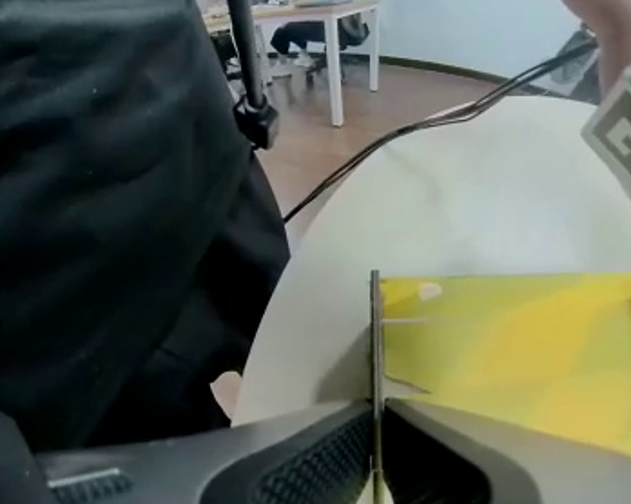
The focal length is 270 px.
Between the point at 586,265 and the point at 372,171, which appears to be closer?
the point at 586,265

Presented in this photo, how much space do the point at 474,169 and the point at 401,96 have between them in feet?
7.530

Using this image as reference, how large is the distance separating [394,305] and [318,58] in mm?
3349

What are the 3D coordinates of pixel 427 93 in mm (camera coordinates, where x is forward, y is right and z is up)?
(2068, 924, 1427)

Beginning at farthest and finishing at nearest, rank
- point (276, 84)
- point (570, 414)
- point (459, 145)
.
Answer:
point (276, 84) > point (459, 145) > point (570, 414)

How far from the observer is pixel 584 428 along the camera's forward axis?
87 millimetres

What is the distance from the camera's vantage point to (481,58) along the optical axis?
2.034 m

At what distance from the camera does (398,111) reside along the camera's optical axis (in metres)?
1.907

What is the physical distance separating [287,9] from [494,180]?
1850 millimetres

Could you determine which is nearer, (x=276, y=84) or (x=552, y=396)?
(x=552, y=396)

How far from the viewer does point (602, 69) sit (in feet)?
0.253

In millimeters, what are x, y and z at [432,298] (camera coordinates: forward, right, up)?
(152, 70, -28)

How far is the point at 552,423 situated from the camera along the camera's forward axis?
9.6cm

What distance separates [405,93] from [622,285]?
251.4 cm

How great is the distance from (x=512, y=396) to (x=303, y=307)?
0.432ft

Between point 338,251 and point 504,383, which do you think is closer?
point 504,383

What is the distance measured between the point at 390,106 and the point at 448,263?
7.259 ft

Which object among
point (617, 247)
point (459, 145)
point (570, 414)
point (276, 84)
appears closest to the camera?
point (570, 414)

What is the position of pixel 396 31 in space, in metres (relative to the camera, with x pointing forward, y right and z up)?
(2.329, 0.726, 2.344)

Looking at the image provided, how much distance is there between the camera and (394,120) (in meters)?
1.822

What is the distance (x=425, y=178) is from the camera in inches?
8.61

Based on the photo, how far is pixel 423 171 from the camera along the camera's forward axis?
8.86 inches

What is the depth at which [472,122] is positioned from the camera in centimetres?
26.6
